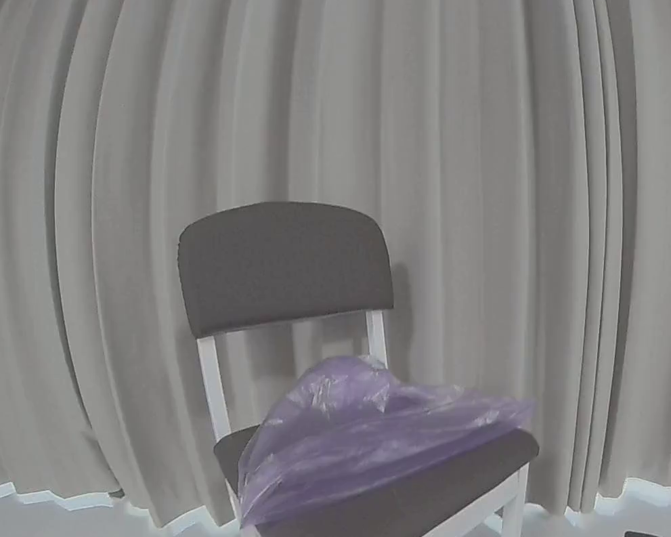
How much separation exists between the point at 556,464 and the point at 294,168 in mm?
972

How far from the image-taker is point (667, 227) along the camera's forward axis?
2.218 ft

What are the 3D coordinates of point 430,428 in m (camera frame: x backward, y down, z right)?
(-0.395, 0.197, 0.113)

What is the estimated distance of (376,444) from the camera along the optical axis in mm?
361

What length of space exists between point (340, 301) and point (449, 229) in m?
0.298

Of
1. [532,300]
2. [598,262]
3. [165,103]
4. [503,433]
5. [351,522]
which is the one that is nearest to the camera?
[351,522]

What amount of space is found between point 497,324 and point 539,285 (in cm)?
16.0

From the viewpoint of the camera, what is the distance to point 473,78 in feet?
2.627

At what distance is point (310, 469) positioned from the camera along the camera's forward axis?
32.3cm

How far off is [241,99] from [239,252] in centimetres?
44.1

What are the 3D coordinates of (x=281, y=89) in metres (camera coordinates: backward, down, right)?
(-0.875, -0.436, -0.146)

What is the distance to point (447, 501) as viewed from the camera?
0.954 feet

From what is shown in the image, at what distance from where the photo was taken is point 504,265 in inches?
29.01

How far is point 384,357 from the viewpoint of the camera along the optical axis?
72.4 cm

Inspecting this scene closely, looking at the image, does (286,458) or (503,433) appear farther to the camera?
(503,433)

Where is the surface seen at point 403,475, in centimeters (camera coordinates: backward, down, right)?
(-33.0, 22.0, 6.5)

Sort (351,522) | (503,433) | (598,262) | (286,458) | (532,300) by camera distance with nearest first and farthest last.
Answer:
(351,522), (286,458), (503,433), (598,262), (532,300)

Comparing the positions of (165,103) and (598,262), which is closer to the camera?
(598,262)

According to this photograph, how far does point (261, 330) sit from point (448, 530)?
61.1 centimetres

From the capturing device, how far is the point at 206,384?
1.847ft

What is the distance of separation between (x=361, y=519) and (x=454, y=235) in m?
0.638

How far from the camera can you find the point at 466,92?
803 millimetres

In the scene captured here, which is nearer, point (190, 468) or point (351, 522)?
point (351, 522)
